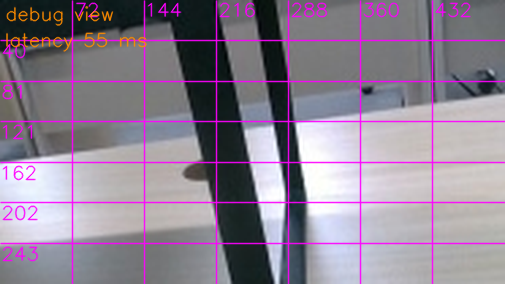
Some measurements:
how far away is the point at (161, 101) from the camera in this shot Roughly 1.76 m
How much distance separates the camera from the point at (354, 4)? Roughly 1.61 m
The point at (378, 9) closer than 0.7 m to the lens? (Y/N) N
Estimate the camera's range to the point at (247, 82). Roughly 1.71 m
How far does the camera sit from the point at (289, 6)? Roughly 1.63 m
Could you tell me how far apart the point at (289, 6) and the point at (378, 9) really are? Roughly 0.23 m
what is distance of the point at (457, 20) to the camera Roughly 1.61 m
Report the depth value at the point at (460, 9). Roughly 1.60 m
